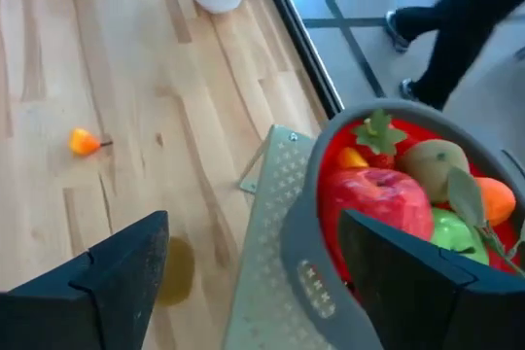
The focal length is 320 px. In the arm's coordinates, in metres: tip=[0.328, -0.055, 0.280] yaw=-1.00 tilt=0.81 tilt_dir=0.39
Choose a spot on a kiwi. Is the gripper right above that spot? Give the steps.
Kiwi: at (176, 269)
Going straight down, the gripper lands at: (192, 291)
Offset right in the image ≈ -0.020 m
Offset up in the image ≈ 0.020 m
Image right, in the arm's axes = (cos(yaw), sin(yaw)) = (cos(-1.00), sin(-1.00)) = (0.540, -0.841)
Image up, in the arm's axes = (-sin(yaw), cos(yaw)) = (0.841, 0.540)
Move = offset right * image right + offset up * image up = -0.020 * (0.540, -0.841) + 0.020 * (0.841, 0.540) = (0.006, 0.028) m
Goal = tip + move = (0.328, -0.055) + (0.006, 0.028) = (0.334, -0.027) m
Length of the move = sqrt(0.006^2 + 0.028^2) = 0.029 m
Lined up (within 0.02 m)? 0.029 >= 0.02, so no
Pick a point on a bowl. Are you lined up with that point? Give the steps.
Bowl: at (407, 194)
Going straight down, the gripper lands at: (192, 291)
Offset right in the image ≈ 0.109 m
Offset up in the image ≈ 0.040 m
Image right, in the arm's axes = (cos(yaw), sin(yaw)) = (cos(-1.00), sin(-1.00)) = (0.540, -0.841)
Image up, in the arm's axes = (-sin(yaw), cos(yaw)) = (0.841, 0.540)
Move = offset right * image right + offset up * image up = 0.109 * (0.540, -0.841) + 0.040 * (0.841, 0.540) = (0.092, -0.070) m
Goal = tip + move = (0.328, -0.055) + (0.092, -0.070) = (0.420, -0.125) m
Length of the move = sqrt(0.092^2 + (-0.070)^2) = 0.116 m
Lined up (within 0.02 m)? 0.116 >= 0.02, so no
